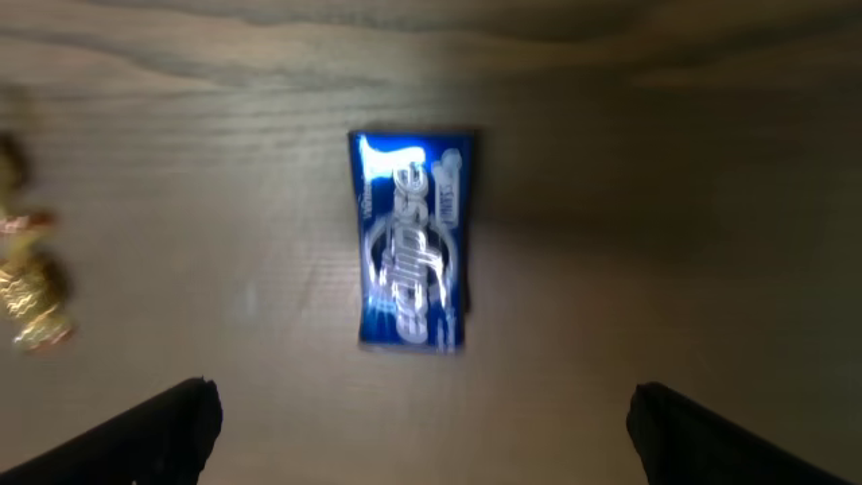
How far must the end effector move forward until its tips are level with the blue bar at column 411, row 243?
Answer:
The blue bar at column 411, row 243 is 5.7 centimeters ahead.
